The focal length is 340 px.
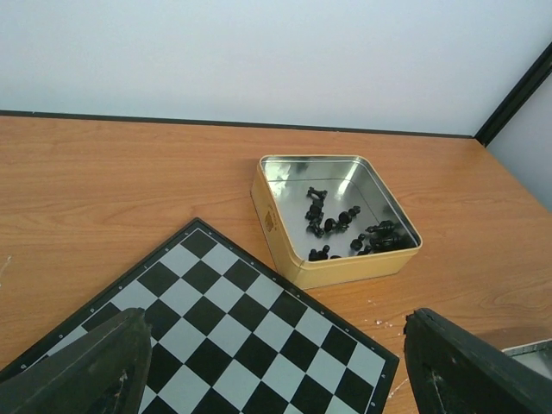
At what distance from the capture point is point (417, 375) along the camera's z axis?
8.9cm

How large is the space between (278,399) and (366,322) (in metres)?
0.148

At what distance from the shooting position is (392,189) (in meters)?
0.585

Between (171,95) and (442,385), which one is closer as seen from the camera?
(442,385)

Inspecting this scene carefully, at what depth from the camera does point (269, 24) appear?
523mm

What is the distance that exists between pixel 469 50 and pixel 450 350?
0.756 metres

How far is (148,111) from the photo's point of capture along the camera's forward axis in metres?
0.582

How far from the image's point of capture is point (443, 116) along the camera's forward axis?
2.535 feet

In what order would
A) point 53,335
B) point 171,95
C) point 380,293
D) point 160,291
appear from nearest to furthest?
point 53,335 → point 160,291 → point 380,293 → point 171,95

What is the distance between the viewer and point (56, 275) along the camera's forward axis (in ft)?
1.132

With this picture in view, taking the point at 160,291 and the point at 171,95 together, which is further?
the point at 171,95

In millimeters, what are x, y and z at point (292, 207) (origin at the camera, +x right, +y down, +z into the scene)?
(29, -1, 493)

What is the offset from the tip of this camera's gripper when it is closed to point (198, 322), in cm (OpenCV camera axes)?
(-7.5, 7.8, 23.6)

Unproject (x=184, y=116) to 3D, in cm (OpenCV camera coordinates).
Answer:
(-16.1, -16.5, 60.9)

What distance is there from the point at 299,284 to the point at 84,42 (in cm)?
44.9

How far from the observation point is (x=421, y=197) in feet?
1.931

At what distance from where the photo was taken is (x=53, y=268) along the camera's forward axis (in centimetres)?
34.8

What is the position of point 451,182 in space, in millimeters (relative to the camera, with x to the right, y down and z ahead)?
(343, -49, 645)

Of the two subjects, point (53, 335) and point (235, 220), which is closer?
point (53, 335)

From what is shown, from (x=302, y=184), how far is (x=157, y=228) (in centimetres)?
22.9

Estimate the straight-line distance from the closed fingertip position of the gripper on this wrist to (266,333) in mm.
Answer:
262

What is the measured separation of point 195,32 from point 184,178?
224 millimetres

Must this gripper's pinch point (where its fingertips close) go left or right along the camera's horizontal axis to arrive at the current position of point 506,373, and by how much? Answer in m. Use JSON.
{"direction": "right", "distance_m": 0.040}

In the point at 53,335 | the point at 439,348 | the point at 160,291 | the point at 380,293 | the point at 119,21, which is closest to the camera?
the point at 439,348

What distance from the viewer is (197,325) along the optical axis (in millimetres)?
328

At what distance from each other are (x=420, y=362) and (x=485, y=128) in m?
0.922

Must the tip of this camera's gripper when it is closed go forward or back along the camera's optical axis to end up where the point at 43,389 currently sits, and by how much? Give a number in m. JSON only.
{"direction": "back", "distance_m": 0.039}
